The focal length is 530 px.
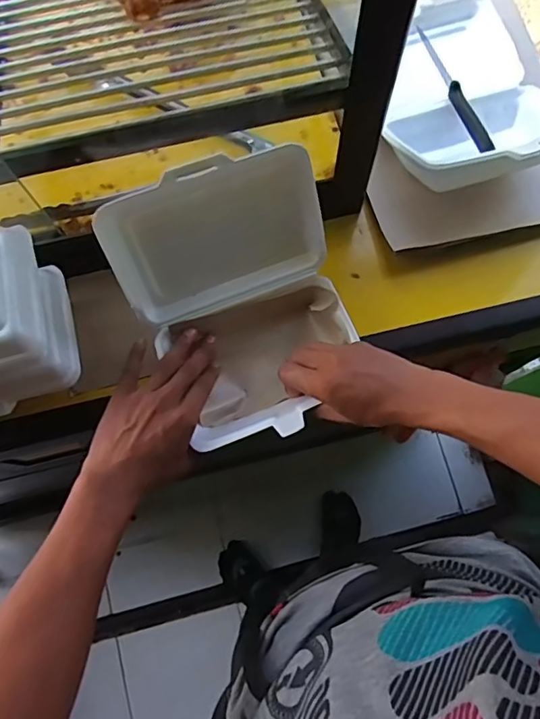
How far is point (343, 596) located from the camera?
0.424m

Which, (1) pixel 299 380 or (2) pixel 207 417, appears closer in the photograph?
(1) pixel 299 380

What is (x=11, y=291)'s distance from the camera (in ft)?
1.398

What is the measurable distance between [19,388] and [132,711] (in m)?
1.033

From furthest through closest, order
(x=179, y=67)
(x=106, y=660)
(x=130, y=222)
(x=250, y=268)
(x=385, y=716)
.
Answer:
(x=106, y=660)
(x=179, y=67)
(x=250, y=268)
(x=130, y=222)
(x=385, y=716)

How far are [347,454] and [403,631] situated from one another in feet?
3.284

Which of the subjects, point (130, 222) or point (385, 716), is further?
point (130, 222)

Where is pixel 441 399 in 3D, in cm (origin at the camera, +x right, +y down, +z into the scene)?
(13.7, 3.2, 42.2)

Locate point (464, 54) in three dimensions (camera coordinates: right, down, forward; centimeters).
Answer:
(22.5, -35.3, 61.2)

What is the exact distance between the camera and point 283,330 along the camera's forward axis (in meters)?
0.542

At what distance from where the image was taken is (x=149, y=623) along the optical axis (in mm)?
1243

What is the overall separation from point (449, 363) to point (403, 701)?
0.424m

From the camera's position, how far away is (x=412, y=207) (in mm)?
562

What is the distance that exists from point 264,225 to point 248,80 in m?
0.213

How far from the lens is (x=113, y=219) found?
1.500ft

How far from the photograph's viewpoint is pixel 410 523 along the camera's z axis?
4.252 ft

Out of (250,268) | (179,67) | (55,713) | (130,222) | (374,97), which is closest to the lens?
(55,713)

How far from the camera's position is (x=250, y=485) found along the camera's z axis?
1.289 metres

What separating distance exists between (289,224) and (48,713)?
41.2 cm

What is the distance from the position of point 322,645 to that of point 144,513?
3.315 ft

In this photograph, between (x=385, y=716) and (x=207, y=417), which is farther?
(x=207, y=417)

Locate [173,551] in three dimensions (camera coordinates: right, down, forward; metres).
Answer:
(-0.232, 0.463, 1.274)

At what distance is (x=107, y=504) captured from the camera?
0.412 m
